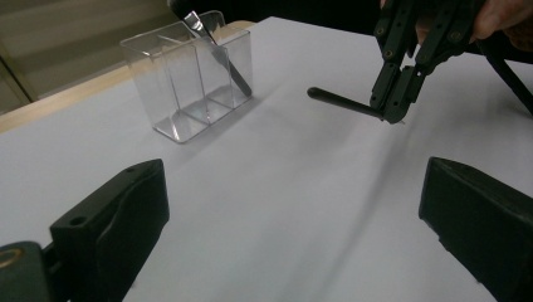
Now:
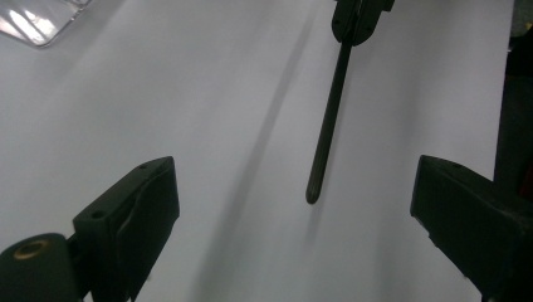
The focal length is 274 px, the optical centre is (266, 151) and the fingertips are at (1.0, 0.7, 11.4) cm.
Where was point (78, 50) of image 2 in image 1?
[200, 148]
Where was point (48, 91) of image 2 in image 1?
[176, 167]
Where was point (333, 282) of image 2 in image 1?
out of view
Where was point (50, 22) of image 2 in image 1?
[188, 132]
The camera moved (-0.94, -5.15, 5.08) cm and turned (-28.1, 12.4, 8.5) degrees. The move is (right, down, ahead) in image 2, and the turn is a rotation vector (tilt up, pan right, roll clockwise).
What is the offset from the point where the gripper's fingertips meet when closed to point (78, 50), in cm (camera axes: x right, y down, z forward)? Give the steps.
In image 1: (200, 148)
Lens distortion: small
With the camera's turn undone = (200, 148) rotated by (28.1, -12.4, -8.5) degrees = (106, 12)
Disparity in y = 12 - 50 = -38 px
Pixels from centre = 12 - 151 = -139 px
Depth = (focal length * move down - pixels from centre * move ahead) / disparity = (274 * (-5.15) - (-139) * 5.08) / (-38) = (-1411.1 - (-706.12)) / (-38) = -704.98 / (-38) = 18.6 cm
Right of the camera ≈ -13.0 cm
Down from the camera ≈ -6.9 cm
From the fingertips = (right, down, depth) - fingertips = (-13.0, -6.9, 18.6) - (1.0, 0.7, 11.4) = (-14.0, -7.6, 7.2) cm
Between the fingers? no
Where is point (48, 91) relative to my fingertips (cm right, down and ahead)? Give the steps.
In image 1: (176, 167)
Lens distortion: small
With the camera's turn undone = (176, 167) rotated by (28.1, -12.4, -8.5) degrees = (84, 40)
Disparity in y = 40 - 91 = -51 px
Pixels from centre = 40 - 151 = -111 px
Depth = (focal length * move down - pixels from centre * move ahead) / disparity = (274 * (-5.15) - (-111) * 5.08) / (-51) = (-1411.1 - (-563.88)) / (-51) = -847.22 / (-51) = 16.6 cm
Right of the camera ≈ -13.4 cm
Down from the camera ≈ -3.7 cm
From the fingertips = (right, down, depth) - fingertips = (-13.4, -3.7, 16.6) - (1.0, 0.7, 11.4) = (-14.4, -4.4, 5.2) cm
Between the fingers? no
